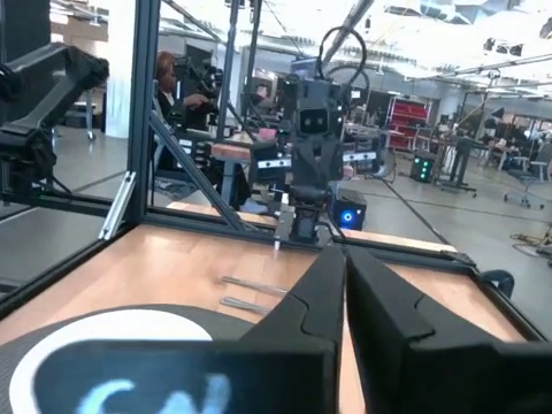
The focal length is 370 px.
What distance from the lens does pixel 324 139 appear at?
0.536 m

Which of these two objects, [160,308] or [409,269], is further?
[409,269]

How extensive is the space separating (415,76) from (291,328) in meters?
5.038

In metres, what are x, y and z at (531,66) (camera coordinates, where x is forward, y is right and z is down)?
(4.227, 3.105, -1.711)

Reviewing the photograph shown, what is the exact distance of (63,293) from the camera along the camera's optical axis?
1.793 feet

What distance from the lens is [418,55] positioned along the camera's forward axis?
14.452 ft

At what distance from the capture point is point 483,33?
421.4cm

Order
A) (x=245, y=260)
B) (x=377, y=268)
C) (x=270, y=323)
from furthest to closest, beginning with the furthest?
(x=245, y=260), (x=377, y=268), (x=270, y=323)

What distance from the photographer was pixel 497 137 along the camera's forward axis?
4.536 m

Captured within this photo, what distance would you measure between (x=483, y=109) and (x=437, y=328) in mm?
5268

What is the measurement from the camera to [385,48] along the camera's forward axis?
4440 mm

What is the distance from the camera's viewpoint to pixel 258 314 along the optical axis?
54.4 centimetres

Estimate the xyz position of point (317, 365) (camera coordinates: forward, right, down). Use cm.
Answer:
(3.3, 0.4, 1.4)

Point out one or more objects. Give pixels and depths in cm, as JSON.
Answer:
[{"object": "utensils", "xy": [240, 304], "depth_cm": 56.1}]

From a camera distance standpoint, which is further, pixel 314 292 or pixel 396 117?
pixel 396 117

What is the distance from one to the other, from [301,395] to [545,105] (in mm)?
5599

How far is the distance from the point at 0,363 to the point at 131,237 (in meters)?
0.365

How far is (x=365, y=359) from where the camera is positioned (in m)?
0.081
